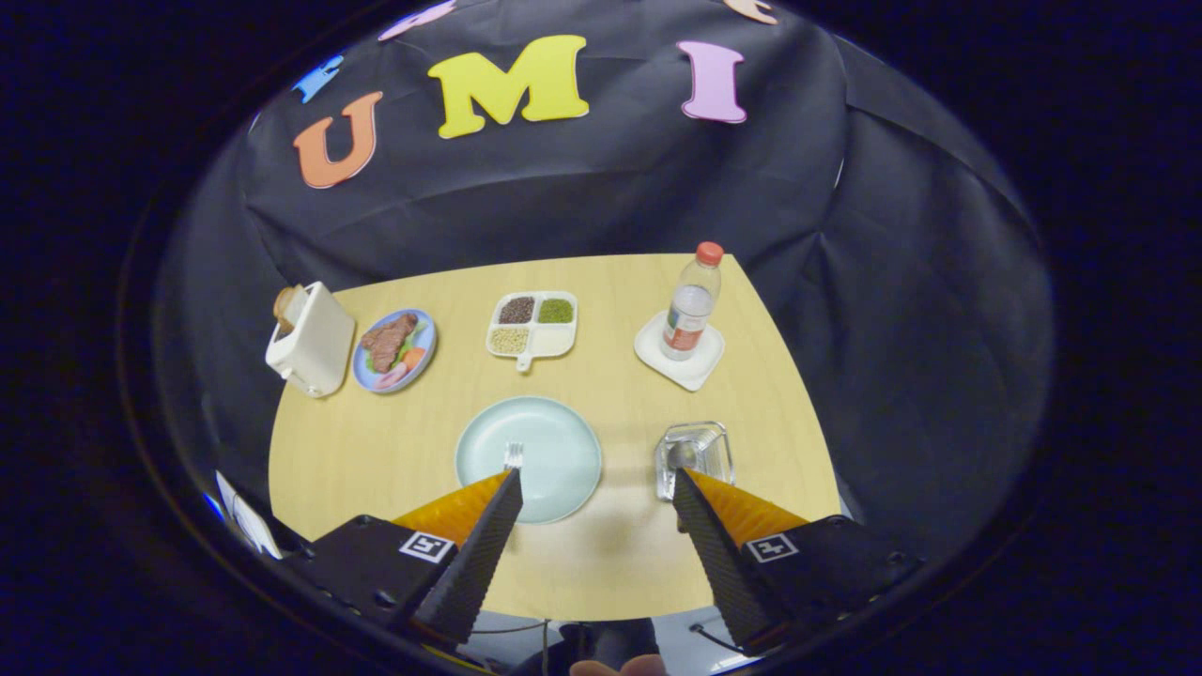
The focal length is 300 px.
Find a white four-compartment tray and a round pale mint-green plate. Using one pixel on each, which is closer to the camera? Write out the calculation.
White four-compartment tray: at (532, 327), depth: about 50.0 cm
Round pale mint-green plate: at (554, 441), depth: about 37.9 cm
Comparison: 37.9 < 50.0
Answer: round pale mint-green plate
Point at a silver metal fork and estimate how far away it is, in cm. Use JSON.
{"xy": [513, 455], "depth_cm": 36.1}
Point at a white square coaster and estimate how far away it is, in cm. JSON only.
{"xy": [680, 355], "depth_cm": 46.6}
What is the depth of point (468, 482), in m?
0.323
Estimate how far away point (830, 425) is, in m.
0.799
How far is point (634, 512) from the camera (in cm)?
32.0
